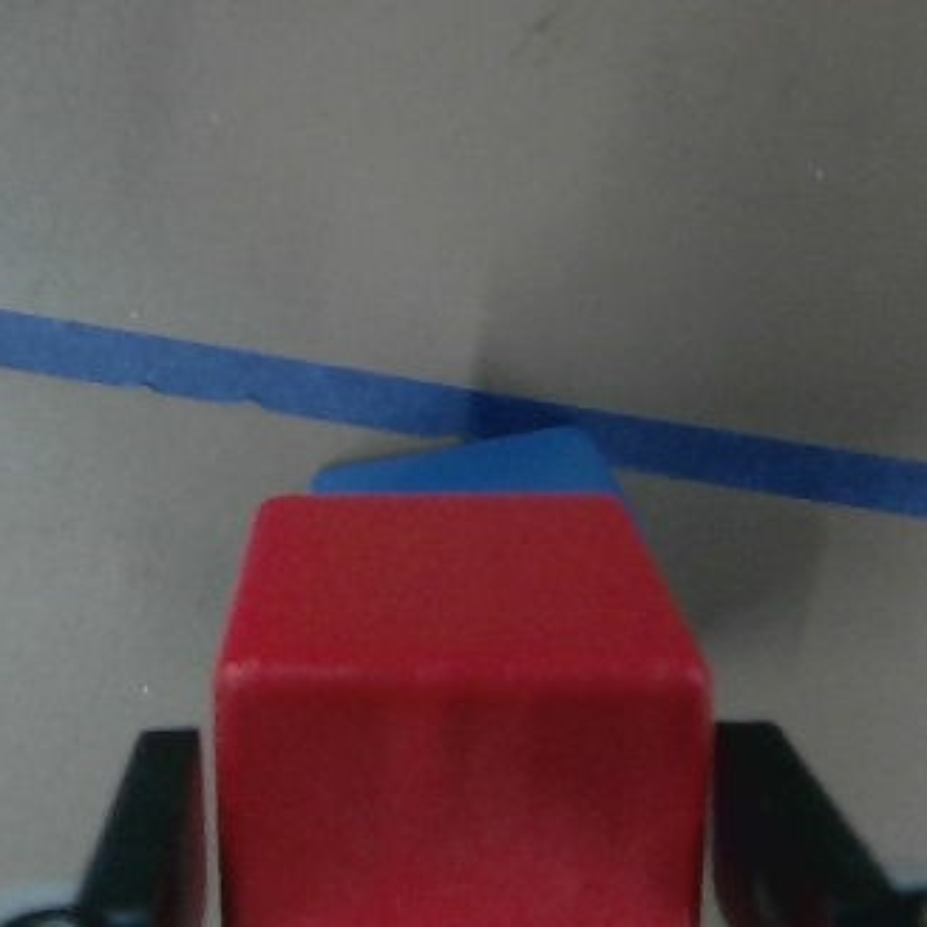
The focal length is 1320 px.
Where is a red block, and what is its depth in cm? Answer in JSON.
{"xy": [460, 693], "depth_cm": 13.5}
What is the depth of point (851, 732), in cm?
23.5
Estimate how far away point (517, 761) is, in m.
0.135
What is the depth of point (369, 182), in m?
0.215
